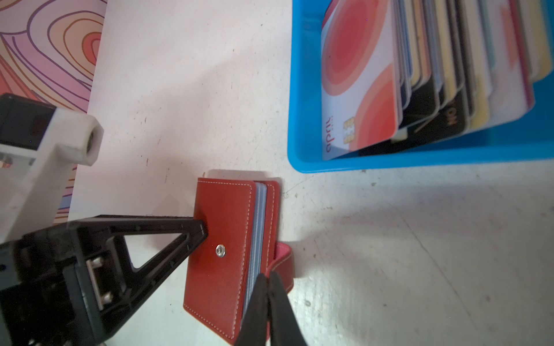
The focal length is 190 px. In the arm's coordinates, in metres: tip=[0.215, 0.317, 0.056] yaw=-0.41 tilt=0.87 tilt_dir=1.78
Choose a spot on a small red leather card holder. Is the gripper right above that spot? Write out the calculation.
Small red leather card holder: pixel (222, 240)
Spot straight below the gripper: (298, 265)
Gap right in the picture ≈ -0.055 m
Gap up in the picture ≈ 0.013 m
Picture right, in the arm's axes = (cos(yaw), sin(yaw)) = (cos(-0.41), sin(-0.41)) = (0.917, -0.399)
Picture up, in the arm's axes = (-sin(yaw), cos(yaw)) = (0.399, 0.917)
Move = gap right × picture right + gap up × picture up = -0.055 × (0.917, -0.399) + 0.013 × (0.399, 0.917) = (-0.045, 0.034) m
Target = tip + move = (0.215, 0.317) + (-0.045, 0.034) = (0.170, 0.351) m
Length of the move = √((-0.045)² + 0.034²) = 0.056 m
Lined up (within 0.02 m)? 0.056 ≥ 0.02, so no
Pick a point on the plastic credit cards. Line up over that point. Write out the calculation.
Plastic credit cards: pixel (420, 68)
Spot straight below the gripper: (298, 265)
Gap right in the picture ≈ 0.071 m
Gap up in the picture ≈ 0.080 m
Picture right, in the arm's axes = (cos(yaw), sin(yaw)) = (cos(-0.41), sin(-0.41)) = (0.917, -0.399)
Picture up, in the arm's axes = (-sin(yaw), cos(yaw)) = (0.399, 0.917)
Move = gap right × picture right + gap up × picture up = 0.071 × (0.917, -0.399) + 0.080 × (0.399, 0.917) = (0.097, 0.045) m
Target = tip + move = (0.215, 0.317) + (0.097, 0.045) = (0.312, 0.362) m
Length of the move = √(0.097² + 0.045²) = 0.107 m
Already lined up (within 0.02 m)? 0.107 ≥ 0.02, so no
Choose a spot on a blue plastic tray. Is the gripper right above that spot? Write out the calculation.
Blue plastic tray: pixel (306, 90)
Spot straight below the gripper: (298, 265)
Gap right in the picture ≈ 0.022 m
Gap up in the picture ≈ 0.096 m
Picture right, in the arm's axes = (cos(yaw), sin(yaw)) = (cos(-0.41), sin(-0.41)) = (0.917, -0.399)
Picture up, in the arm's axes = (-sin(yaw), cos(yaw)) = (0.399, 0.917)
Move = gap right × picture right + gap up × picture up = 0.022 × (0.917, -0.399) + 0.096 × (0.399, 0.917) = (0.058, 0.079) m
Target = tip + move = (0.215, 0.317) + (0.058, 0.079) = (0.273, 0.396) m
Length of the move = √(0.058² + 0.079²) = 0.098 m
Lined up (within 0.02 m)? 0.098 ≥ 0.02, so no
